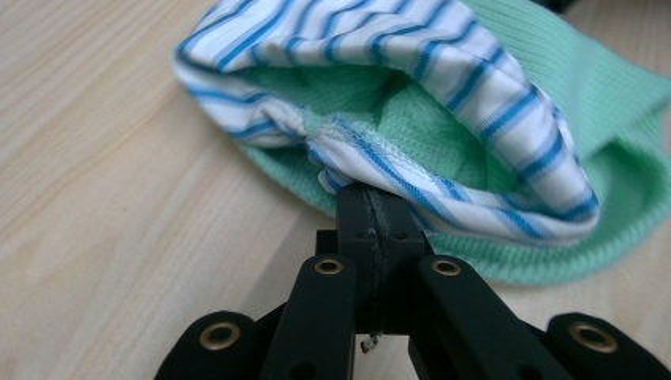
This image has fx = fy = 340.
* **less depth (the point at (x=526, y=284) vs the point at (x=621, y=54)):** The point at (x=526, y=284)
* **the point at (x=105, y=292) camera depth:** 4 in
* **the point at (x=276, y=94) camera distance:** 4 in
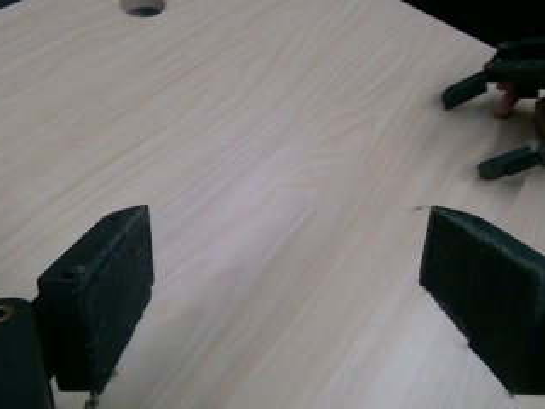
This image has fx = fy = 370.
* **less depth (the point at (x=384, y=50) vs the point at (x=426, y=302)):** The point at (x=426, y=302)
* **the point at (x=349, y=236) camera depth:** 11 in
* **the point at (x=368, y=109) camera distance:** 14 in
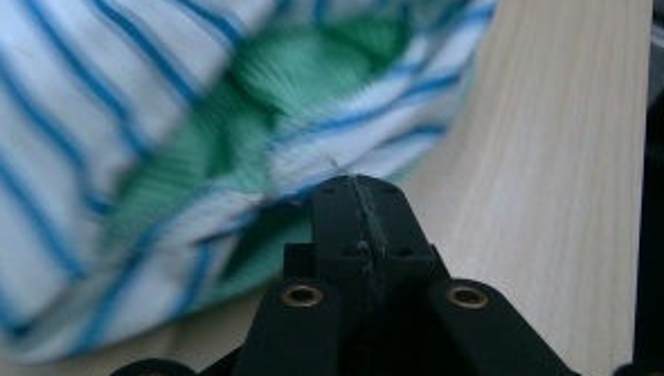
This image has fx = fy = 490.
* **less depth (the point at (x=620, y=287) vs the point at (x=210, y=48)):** The point at (x=210, y=48)
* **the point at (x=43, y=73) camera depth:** 4 in
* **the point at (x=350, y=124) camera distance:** 4 in
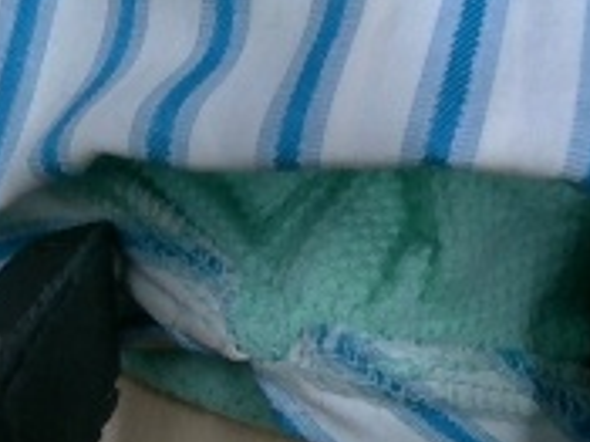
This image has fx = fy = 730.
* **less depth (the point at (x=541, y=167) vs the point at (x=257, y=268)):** The point at (x=541, y=167)
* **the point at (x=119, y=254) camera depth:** 4 in
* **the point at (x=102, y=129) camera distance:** 3 in
